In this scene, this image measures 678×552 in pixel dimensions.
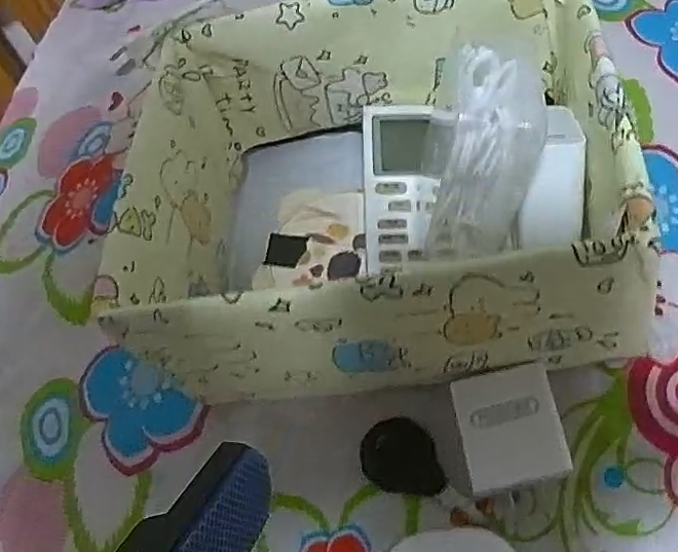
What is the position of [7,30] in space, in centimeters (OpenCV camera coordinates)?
(-42.1, -28.2, 65.2)

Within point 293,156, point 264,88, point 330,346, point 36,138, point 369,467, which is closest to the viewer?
point 330,346

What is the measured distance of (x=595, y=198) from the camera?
0.742 feet

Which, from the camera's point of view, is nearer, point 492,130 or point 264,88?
point 492,130

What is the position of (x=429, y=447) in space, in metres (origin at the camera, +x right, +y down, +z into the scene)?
(0.036, 0.072, 0.257)

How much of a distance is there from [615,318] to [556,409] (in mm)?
47

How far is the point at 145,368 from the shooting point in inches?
12.67

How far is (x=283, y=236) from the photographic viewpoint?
11.95 inches

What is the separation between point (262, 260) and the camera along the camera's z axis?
319 mm

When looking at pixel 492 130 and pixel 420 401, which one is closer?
pixel 492 130

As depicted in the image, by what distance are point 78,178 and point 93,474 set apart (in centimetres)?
20.4

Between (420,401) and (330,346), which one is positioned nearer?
(330,346)

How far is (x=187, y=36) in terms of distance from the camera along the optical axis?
28.8 cm

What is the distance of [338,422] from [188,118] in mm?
157

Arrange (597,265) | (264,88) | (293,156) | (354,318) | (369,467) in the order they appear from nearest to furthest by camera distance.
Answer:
(597,265) → (354,318) → (369,467) → (264,88) → (293,156)

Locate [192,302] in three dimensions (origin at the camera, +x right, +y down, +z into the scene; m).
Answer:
(-0.049, 0.009, 0.207)

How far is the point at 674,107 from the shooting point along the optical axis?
30.8cm

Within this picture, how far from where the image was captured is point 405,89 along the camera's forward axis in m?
0.308

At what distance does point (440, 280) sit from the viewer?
186 millimetres

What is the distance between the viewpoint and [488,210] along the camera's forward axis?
222 millimetres

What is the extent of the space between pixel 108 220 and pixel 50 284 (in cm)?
5.4

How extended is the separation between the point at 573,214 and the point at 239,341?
0.459 feet

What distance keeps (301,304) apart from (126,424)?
16.0 cm
